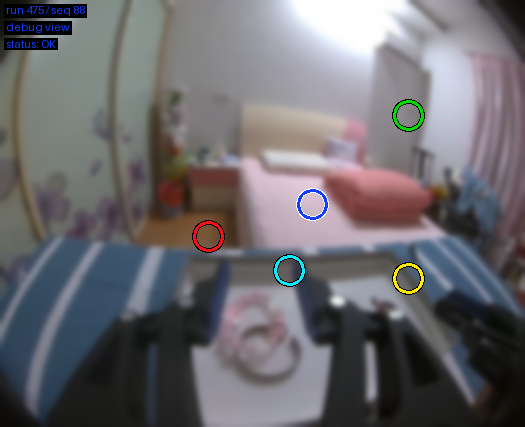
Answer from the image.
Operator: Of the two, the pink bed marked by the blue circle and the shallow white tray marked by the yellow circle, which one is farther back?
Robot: pink bed
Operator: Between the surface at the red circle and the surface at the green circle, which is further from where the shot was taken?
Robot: surface at the green circle
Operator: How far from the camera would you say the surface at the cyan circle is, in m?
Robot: 0.27
